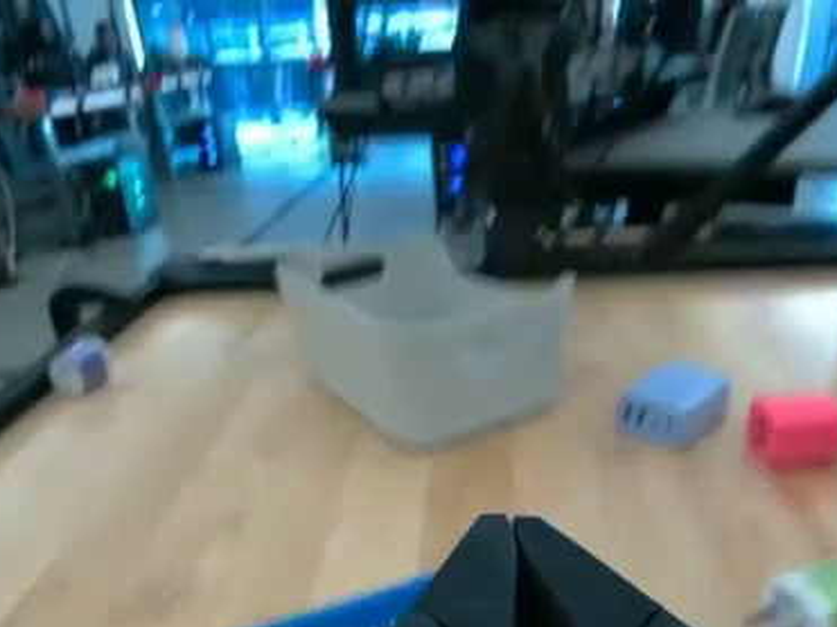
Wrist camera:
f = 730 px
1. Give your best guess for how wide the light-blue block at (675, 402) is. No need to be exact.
About 63 millimetres
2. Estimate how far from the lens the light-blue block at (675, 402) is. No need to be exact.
About 424 millimetres
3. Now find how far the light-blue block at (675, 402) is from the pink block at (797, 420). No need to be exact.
About 65 millimetres
